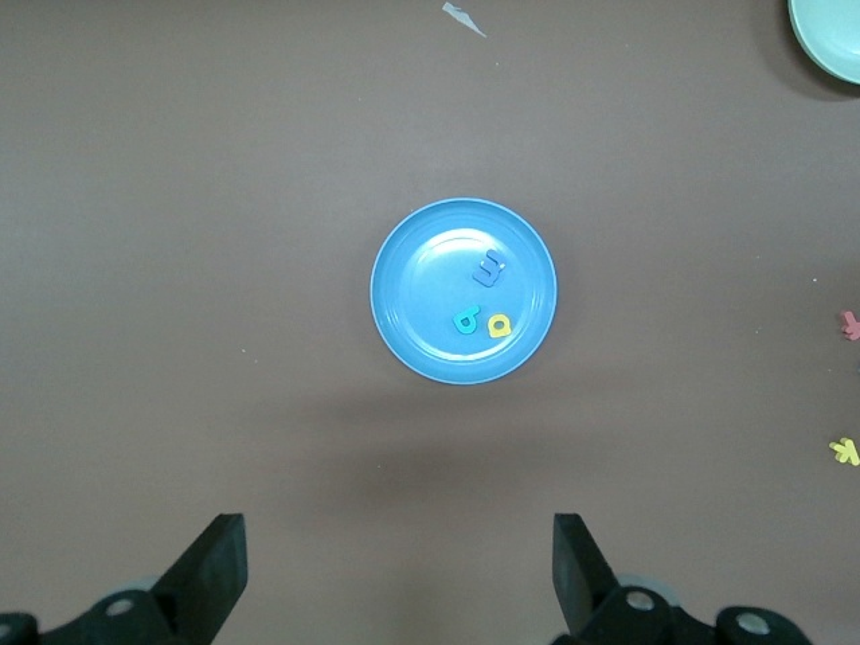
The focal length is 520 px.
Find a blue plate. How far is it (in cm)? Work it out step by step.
Pixel: (425, 268)
Edges: (370, 290), (556, 290)
Span in the image = 556 - 370 = 186 px
Real span ≈ 19.7 cm
Depth = focal length × real span / span in the image = 520 × 19.7 / 186 = 55.1 cm
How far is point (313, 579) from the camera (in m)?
0.611
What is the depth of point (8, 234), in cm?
56.7
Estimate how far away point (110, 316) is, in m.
0.577
